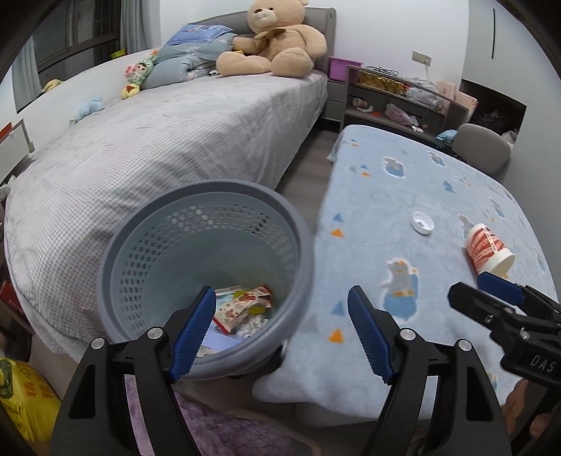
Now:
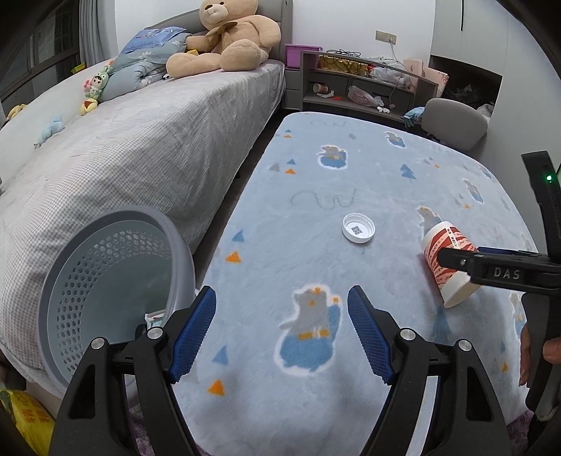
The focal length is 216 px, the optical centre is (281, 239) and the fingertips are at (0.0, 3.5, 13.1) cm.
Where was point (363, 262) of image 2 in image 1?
[428, 248]
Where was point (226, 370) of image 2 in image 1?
[344, 321]
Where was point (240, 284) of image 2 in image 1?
[346, 253]
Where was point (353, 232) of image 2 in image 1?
[419, 225]
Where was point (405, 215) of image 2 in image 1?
[450, 219]
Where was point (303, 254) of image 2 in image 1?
[388, 236]
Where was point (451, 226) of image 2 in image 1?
[486, 226]
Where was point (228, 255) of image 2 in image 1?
[333, 230]
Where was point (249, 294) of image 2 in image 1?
[354, 261]
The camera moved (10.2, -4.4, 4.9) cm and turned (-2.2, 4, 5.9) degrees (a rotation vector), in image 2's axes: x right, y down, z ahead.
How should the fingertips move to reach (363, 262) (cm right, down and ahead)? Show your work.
Match in image 1: (428, 248)
Lens distortion: too large to triangulate
Estimated depth ≈ 22.5 cm
Right of the camera ≈ 9.0 cm
Down from the camera ≈ 2.6 cm
From the fingertips = (right, down, depth) - fingertips = (9.0, 2.6, 22.5) - (0.0, 3.5, 13.1) = (9.0, -0.9, 9.4) cm
Would closing now pinch that exact spot? no
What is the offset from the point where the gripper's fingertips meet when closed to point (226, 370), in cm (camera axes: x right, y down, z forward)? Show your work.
Match in image 1: (344, 321)
Lens distortion: too large to triangulate
Estimated depth ≈ 15.5 cm
Right of the camera ≈ -4.7 cm
Down from the camera ≈ 11.2 cm
From the fingertips = (right, down, depth) - fingertips = (-4.7, 11.2, 15.5) - (0.0, 3.5, 13.1) = (-4.7, 7.7, 2.4) cm
Would closing now pinch that exact spot? no
